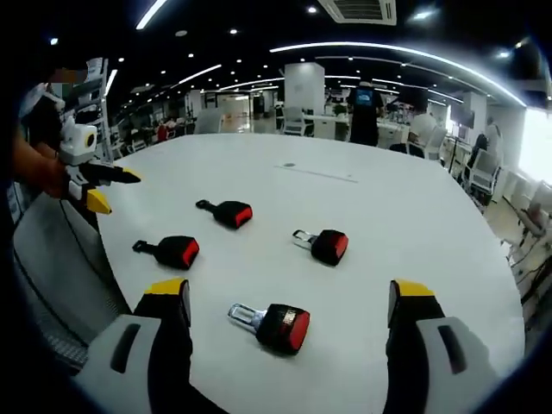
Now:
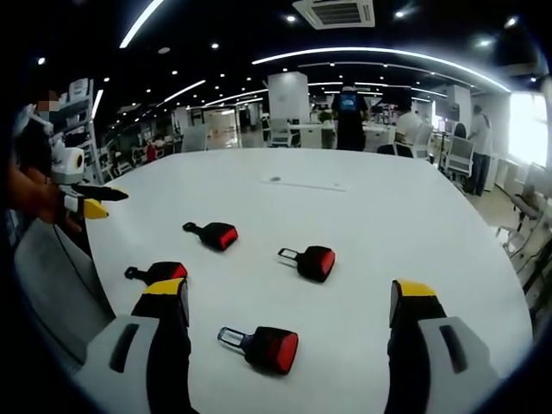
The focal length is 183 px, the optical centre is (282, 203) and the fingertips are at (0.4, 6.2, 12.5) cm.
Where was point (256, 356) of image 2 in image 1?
[266, 335]
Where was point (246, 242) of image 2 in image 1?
[260, 222]
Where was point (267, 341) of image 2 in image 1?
[279, 320]
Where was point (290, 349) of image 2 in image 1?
[301, 328]
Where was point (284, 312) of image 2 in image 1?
[296, 292]
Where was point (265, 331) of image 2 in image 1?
[277, 309]
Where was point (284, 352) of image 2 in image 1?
[295, 331]
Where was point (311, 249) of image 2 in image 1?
[326, 233]
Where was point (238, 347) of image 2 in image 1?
[249, 324]
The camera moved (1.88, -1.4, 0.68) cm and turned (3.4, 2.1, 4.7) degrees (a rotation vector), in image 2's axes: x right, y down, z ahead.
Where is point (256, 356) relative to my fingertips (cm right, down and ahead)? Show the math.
In image 1: (266, 335)
Lens distortion: too large to triangulate
Estimated depth ≈ 13.8 cm
Right of the camera ≈ -2.7 cm
Down from the camera ≈ 15.7 cm
From the fingertips = (right, down, depth) − fingertips = (-2.7, 15.7, 13.8) − (0.4, 6.2, 12.5) = (-3.1, 9.5, 1.3) cm
If I closed now, would that point be between the fingertips? no
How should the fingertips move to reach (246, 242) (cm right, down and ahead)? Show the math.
In image 1: (260, 222)
Lens distortion: small
With the camera's turn undone = (260, 222) rotated by (-3.4, -2.1, -4.7) degrees = (255, 235)
Shift in x = 255 − 246 = 9 px, too small to triangulate
Estimated depth ≈ 36.4 cm
Right of the camera ≈ -7.4 cm
Down from the camera ≈ 8.0 cm
From the fingertips = (right, down, depth) − fingertips = (-7.4, 8.0, 36.4) − (0.4, 6.2, 12.5) = (-7.8, 1.8, 23.9) cm
If I closed now, would that point be between the fingertips? no
